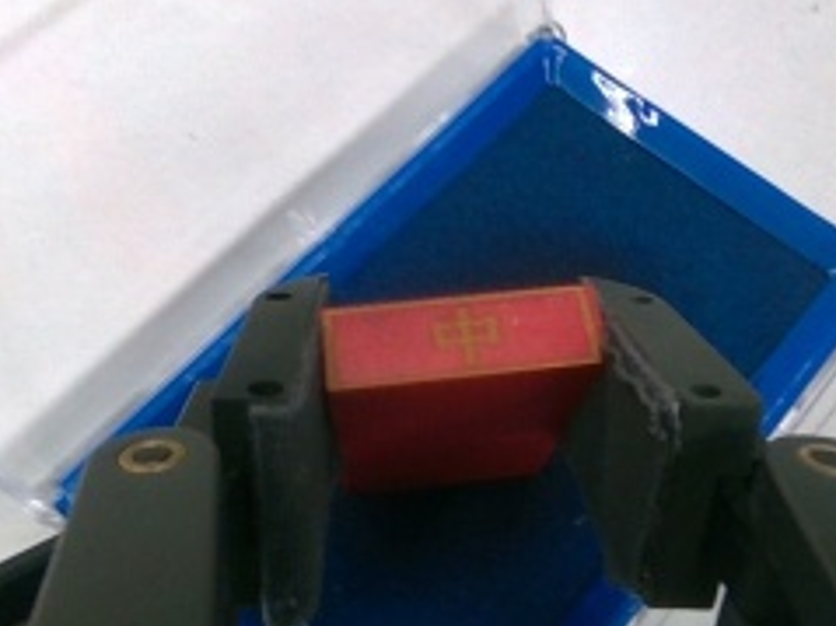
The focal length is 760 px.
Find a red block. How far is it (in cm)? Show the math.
Pixel: (463, 372)
Endpoints: (329, 402), (597, 376)
Span in the image = sqrt((597 - 329)**2 + (402 - 376)**2) = 269 px
True span ~ 3.1 cm
Distance = focal length * true span / span in the image = 760 * 3.1 / 269 = 8.8 cm
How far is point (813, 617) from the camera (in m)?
0.061
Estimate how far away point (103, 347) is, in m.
0.148
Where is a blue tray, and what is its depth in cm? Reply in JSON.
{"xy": [564, 187], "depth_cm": 14.6}
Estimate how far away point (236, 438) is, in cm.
7.6
